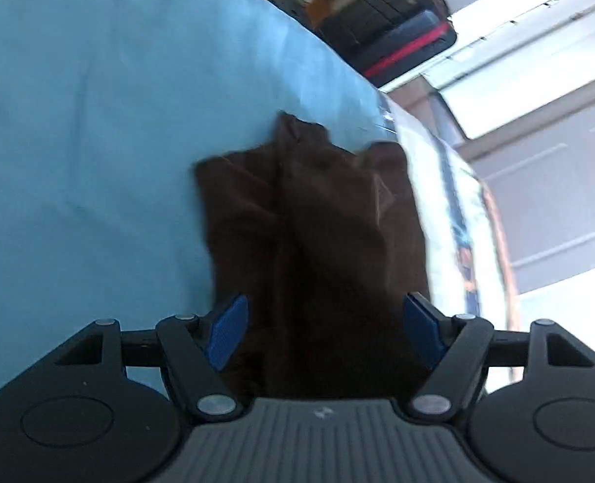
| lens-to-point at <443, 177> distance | 0.57m |
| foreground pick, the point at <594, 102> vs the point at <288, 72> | The point at <288, 72> |
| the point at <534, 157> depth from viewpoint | 1.60m |
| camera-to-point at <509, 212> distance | 1.64m |
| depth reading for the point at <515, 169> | 1.67m |
